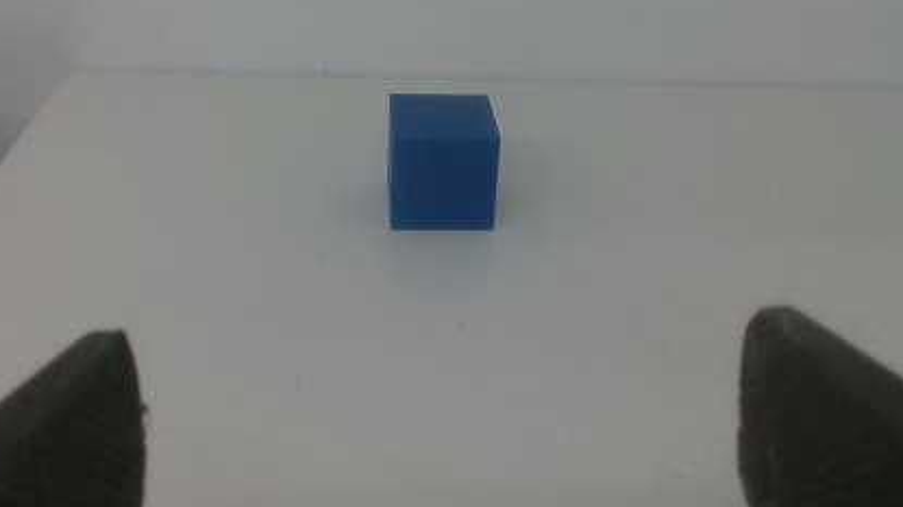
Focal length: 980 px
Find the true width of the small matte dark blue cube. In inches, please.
I'd put it at 2.0 inches.
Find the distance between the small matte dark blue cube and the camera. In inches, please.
18.5 inches, roughly.
